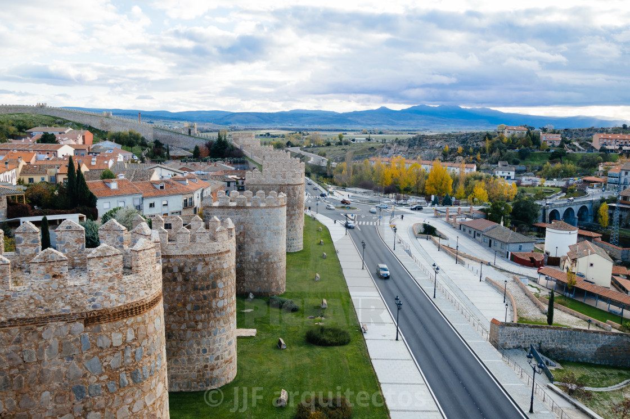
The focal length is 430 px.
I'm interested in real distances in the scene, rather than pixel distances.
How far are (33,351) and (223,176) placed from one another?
5168 cm

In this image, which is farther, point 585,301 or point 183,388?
point 585,301

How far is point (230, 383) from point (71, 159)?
2599cm

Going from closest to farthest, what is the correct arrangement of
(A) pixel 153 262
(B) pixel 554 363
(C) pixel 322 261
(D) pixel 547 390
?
(A) pixel 153 262 < (D) pixel 547 390 < (B) pixel 554 363 < (C) pixel 322 261

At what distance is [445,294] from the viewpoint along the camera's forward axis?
1268 inches

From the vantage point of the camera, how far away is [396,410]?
17.3 meters

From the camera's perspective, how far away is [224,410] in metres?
14.8

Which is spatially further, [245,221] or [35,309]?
[245,221]

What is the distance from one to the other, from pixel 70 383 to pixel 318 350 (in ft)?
45.9

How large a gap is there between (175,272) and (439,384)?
1294 centimetres

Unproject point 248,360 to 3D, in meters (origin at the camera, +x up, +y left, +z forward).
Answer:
(-6.37, 2.78, 18.30)

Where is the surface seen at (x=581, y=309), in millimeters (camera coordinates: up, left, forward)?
(-7983, -21356, 34844)

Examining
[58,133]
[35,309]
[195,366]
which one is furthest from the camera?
[58,133]

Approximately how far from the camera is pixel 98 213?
36.2 meters

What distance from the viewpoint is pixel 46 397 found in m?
7.76

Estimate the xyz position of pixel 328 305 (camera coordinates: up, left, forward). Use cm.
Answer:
(-581, -80, 2625)

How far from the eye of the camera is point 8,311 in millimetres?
7375

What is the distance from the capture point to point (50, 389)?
7750 mm

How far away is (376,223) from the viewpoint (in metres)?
59.3

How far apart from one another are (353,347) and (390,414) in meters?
4.95

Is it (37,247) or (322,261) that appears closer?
(37,247)

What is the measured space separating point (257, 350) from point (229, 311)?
15.2ft

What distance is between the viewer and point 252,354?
18906mm
